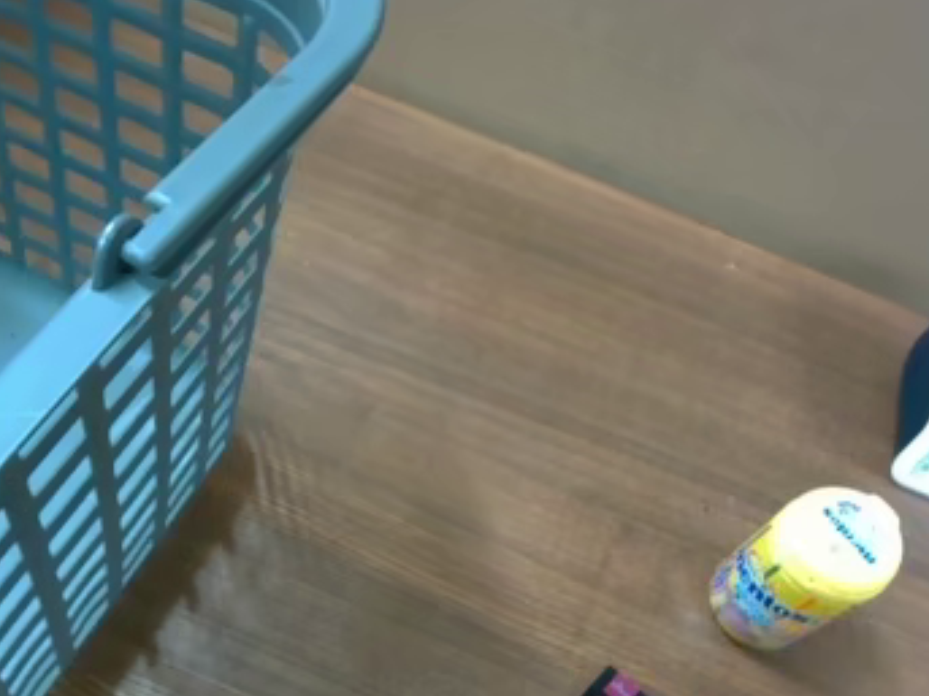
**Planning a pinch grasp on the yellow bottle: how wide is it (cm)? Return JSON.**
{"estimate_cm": 5.6}

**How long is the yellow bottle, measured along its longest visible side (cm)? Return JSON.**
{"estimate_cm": 10.4}

